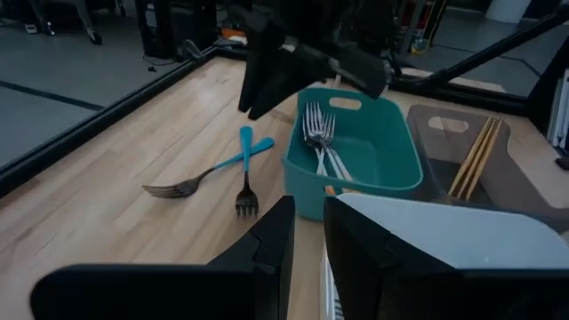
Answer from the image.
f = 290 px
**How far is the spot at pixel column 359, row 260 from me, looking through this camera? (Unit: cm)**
7.0 centimetres

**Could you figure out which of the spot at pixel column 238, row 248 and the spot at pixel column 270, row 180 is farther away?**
the spot at pixel column 270, row 180

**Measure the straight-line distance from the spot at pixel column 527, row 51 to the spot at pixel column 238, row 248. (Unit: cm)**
504.6 centimetres

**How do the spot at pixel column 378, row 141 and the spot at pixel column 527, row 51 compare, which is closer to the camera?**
the spot at pixel column 378, row 141

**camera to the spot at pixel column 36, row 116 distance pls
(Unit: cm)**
189.0 centimetres

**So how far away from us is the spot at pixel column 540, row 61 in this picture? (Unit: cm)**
349.4 centimetres

